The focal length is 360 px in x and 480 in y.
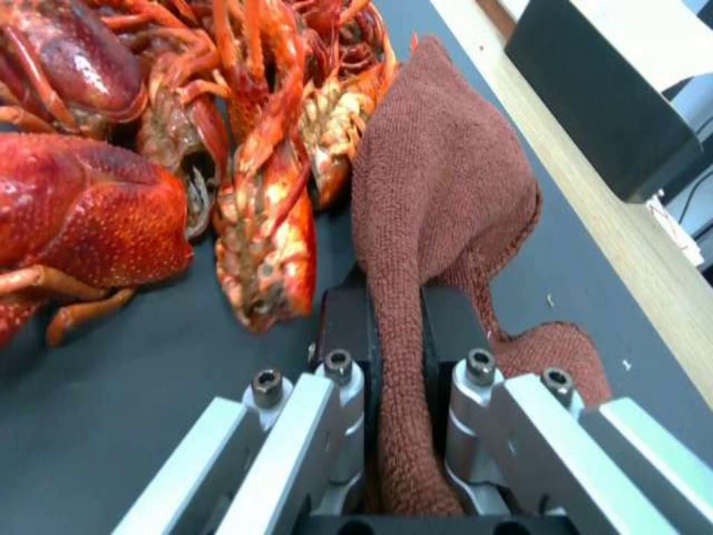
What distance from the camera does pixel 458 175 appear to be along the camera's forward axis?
0.14 m

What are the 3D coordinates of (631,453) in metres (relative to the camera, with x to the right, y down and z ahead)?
(0.049, 0.024, 0.064)

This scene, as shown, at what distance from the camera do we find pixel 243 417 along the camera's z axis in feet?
0.24

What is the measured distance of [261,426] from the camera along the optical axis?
0.08 m

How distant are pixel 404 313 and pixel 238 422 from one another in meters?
0.05

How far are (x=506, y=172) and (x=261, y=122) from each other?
9.8 centimetres

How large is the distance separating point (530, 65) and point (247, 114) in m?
0.47

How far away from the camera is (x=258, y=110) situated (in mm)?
137

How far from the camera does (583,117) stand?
1.426ft

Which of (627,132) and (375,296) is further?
(627,132)

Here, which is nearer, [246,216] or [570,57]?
[246,216]

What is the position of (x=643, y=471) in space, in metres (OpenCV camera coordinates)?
(0.049, 0.026, 0.062)

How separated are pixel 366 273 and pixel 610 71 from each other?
44.2 cm

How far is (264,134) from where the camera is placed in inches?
5.08

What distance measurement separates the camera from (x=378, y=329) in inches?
4.08

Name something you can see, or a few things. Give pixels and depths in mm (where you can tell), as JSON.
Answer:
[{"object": "towel", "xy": [438, 186], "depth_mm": 129}, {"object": "shrimp", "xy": [148, 148]}]

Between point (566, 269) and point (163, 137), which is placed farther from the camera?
point (566, 269)

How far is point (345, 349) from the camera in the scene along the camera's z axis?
0.09m
